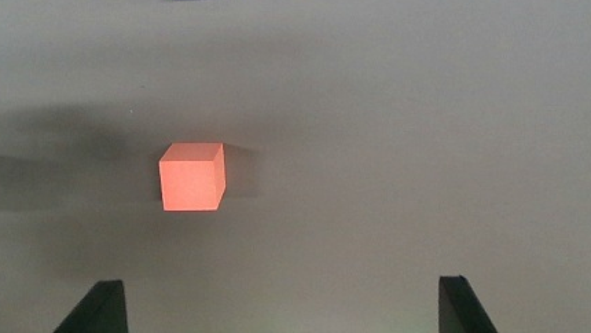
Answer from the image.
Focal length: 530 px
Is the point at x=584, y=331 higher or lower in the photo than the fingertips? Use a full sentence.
In the photo, the point at x=584, y=331 appears lower than the fingertips.
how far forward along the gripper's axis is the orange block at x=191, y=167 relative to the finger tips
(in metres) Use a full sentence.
Projected onto the approach axis, the distance from the fingertips to the orange block at x=191, y=167 comes to 0.426 m.
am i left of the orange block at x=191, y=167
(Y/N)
N.
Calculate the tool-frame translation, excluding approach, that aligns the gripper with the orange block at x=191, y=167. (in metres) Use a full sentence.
The in-plane displacement from the gripper axis to the orange block at x=191, y=167 amounts to 0.126 m left and 0.073 m down.
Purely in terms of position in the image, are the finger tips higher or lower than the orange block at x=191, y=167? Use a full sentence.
The finger tips are lower in the image.
